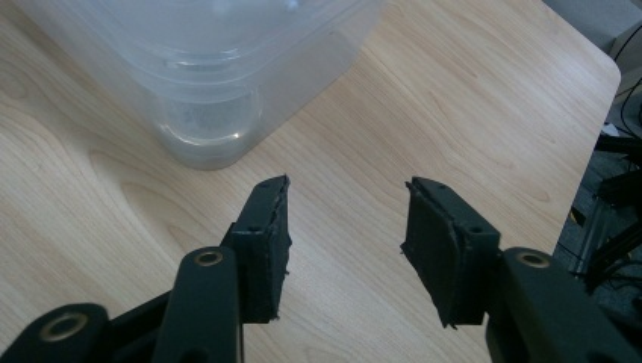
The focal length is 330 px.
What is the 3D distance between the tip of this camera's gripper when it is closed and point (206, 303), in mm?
64

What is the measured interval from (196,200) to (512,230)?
240 millimetres

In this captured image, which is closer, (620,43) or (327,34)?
(327,34)

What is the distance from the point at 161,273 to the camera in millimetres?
185

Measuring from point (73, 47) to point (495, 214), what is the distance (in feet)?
1.086

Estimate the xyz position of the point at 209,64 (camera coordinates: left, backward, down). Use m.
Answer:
(0.043, -0.126, -0.045)

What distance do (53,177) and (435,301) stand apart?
21.3cm

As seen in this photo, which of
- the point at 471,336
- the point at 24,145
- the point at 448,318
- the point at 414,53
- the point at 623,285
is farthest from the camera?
the point at 623,285

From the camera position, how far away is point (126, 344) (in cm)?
6.2

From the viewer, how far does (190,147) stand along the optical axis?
20.1 cm

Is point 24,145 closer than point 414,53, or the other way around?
point 24,145

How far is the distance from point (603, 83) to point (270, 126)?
0.386m

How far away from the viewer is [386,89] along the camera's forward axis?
279 millimetres

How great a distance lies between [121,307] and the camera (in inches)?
6.85

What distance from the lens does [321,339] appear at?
0.195 metres

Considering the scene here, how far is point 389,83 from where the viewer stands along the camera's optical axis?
0.926 ft

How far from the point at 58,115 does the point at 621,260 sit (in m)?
1.518

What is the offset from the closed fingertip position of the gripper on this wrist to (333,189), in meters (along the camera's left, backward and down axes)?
(-0.001, -0.120, -0.001)

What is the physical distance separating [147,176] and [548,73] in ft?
1.296

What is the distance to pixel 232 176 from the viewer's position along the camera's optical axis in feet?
0.711

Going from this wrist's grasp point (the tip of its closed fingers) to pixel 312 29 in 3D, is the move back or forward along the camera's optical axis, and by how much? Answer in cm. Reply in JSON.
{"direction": "forward", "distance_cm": 4.3}

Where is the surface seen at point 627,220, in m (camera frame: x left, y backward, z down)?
(-1.120, -1.192, 0.142)

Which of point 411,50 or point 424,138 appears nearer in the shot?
point 424,138

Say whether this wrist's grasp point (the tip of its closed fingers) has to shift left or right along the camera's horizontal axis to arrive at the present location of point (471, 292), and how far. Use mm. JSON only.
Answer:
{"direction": "right", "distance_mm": 26}

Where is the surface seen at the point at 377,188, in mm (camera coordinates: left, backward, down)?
(-42, -243, 5)

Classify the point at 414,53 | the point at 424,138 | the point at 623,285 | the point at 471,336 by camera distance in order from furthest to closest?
the point at 623,285, the point at 414,53, the point at 424,138, the point at 471,336

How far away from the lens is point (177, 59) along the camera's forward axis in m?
0.124
